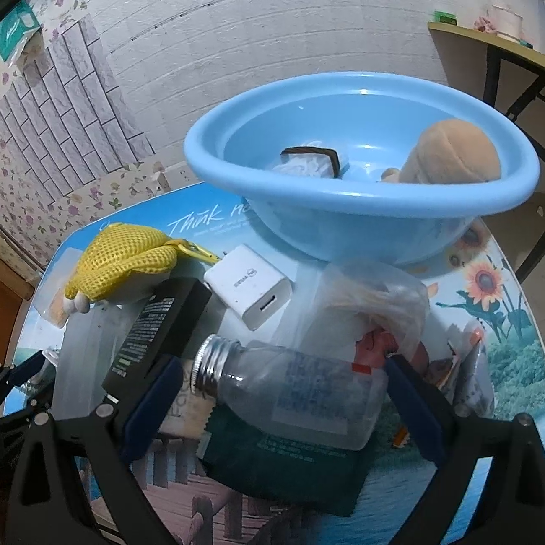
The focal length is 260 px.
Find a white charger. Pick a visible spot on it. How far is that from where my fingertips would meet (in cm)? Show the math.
Where the fingertips would meet: at (285, 353), depth ~ 12.9 cm
White charger: at (250, 286), depth ~ 15.3 cm
Ahead = object depth - fingertip depth = 15.3 - 12.9 = 2.4 cm
Right of the fingertips ~ -2.1 cm
Down from the fingertips ~ -3.4 cm
Distance = sqrt(ahead**2 + right**2 + down**2) = sqrt(2.4**2 + (-2.1)**2 + (-3.4)**2) = 4.7 cm
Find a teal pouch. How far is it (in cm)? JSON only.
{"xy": [264, 466], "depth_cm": 9.8}
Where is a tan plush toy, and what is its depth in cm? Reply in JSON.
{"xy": [452, 152], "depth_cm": 8.1}
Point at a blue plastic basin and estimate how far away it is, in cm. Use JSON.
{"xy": [373, 116], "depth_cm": 22.5}
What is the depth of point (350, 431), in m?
0.085
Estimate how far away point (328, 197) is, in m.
0.081
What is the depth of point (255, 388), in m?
0.092
